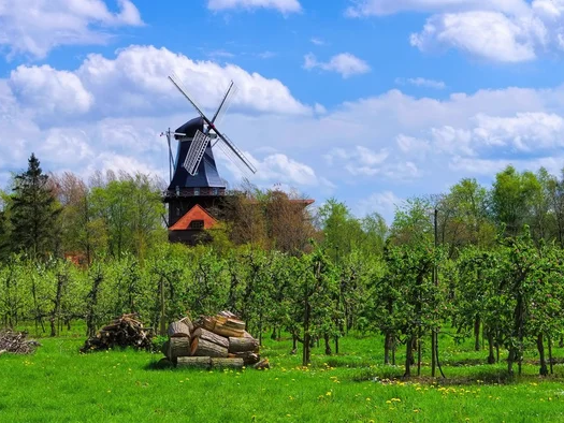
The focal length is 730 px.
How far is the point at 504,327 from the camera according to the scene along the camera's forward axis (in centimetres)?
2048

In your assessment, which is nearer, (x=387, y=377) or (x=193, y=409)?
(x=193, y=409)

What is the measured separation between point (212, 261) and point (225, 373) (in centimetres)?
2064

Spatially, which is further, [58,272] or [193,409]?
[58,272]

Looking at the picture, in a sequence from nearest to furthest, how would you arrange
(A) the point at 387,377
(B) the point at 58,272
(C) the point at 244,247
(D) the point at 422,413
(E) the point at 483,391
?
(D) the point at 422,413, (E) the point at 483,391, (A) the point at 387,377, (B) the point at 58,272, (C) the point at 244,247

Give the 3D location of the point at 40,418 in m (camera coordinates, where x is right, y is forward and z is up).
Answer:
(-5.05, 15.23, -4.32)

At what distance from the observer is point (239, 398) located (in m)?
17.0

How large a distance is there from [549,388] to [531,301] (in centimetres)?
294

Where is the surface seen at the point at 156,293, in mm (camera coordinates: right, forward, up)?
(-6644, 38482, -4347)

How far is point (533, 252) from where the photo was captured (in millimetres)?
19520

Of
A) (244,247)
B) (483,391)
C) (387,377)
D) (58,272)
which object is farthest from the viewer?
(244,247)

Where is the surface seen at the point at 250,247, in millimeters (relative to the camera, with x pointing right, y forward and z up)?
(-2673, 62408, -3093)

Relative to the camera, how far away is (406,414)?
48.3 feet

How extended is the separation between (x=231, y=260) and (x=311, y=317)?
1322 cm

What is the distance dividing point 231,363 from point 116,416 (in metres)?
8.00

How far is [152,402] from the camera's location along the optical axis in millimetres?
16659

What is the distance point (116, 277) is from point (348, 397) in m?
27.9

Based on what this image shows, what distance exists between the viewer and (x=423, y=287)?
19833mm

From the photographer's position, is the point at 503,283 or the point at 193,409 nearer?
the point at 193,409

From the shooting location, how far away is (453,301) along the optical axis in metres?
26.6

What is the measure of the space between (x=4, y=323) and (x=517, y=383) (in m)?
34.3

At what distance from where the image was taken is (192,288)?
119 feet

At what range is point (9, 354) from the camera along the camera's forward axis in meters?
25.9
